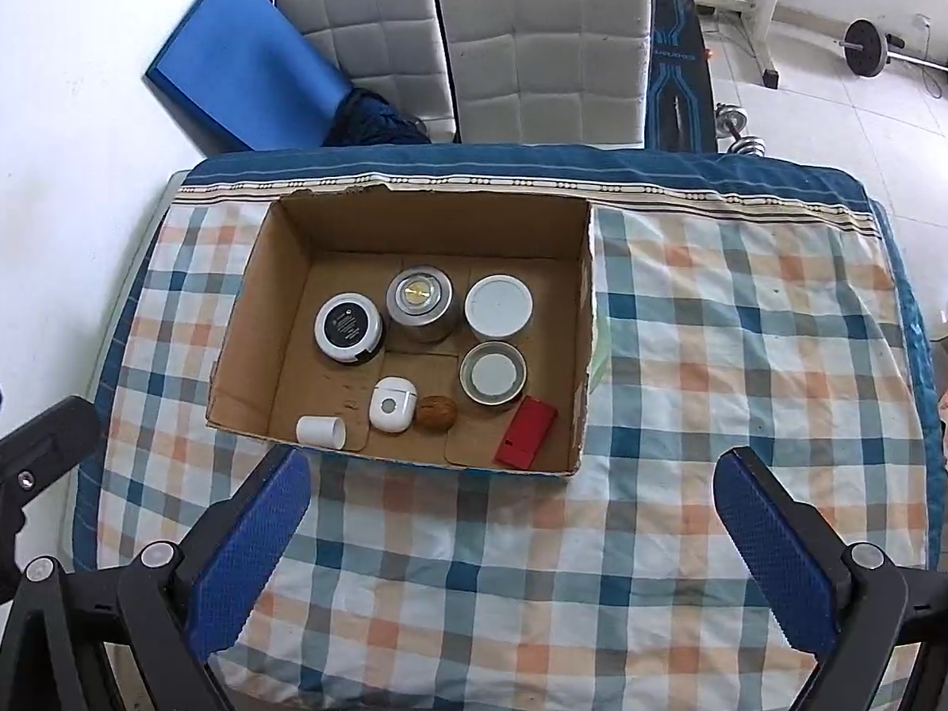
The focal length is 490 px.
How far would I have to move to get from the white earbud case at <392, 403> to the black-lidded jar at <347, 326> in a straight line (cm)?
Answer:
9.7
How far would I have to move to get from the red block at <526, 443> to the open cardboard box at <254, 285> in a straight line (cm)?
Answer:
31.7
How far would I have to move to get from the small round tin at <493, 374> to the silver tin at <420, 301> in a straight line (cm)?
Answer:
10.1
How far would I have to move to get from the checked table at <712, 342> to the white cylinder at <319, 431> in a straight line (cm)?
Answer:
41.3
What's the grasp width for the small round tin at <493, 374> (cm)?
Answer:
6.6
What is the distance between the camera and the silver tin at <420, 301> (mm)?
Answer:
476
